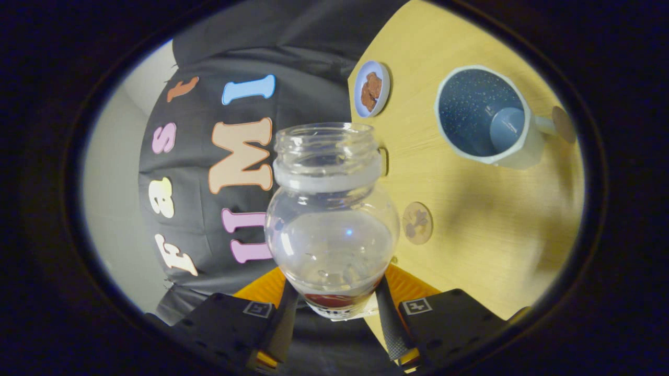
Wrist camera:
Prompt: In this picture, how far from the camera is pixel <333, 298>?
Response: ~8.2 centimetres.

Prompt: Can you estimate how far pixel <423, 242> is from the bottle at <332, 219>?
Response: ~25.7 centimetres.

Prompt: From where this photo was taken, how far away is the small dish?
Response: ~36.6 centimetres.

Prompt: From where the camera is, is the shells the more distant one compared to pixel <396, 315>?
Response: I can't spot any shells.

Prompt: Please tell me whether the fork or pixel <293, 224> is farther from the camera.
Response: I can't answer that: there isn't a fork in the photo.

